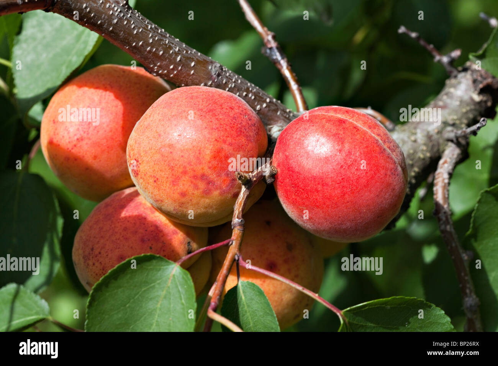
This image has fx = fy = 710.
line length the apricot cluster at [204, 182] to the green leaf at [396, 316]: 8.3 centimetres
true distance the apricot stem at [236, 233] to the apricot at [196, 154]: 3.0 centimetres
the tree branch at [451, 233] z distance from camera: 28.3 centimetres
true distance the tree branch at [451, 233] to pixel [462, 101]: 7.9 centimetres
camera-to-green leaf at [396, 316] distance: 25.0 centimetres
